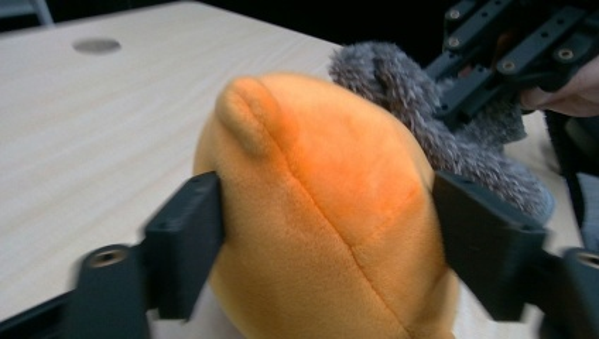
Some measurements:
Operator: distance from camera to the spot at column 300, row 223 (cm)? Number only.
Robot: 8.0
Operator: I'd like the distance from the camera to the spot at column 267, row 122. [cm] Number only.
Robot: 7.9
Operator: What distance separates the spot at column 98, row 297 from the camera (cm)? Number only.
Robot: 5.0
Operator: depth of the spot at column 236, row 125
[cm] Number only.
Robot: 8.0
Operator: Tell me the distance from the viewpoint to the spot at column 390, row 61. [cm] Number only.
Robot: 14.0
